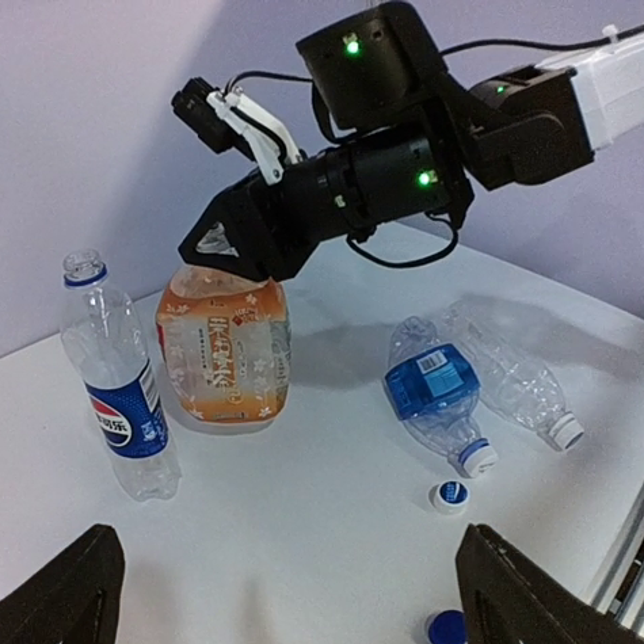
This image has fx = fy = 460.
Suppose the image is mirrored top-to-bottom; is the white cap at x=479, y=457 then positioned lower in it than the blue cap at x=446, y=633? yes
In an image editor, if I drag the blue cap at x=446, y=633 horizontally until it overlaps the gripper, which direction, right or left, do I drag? left
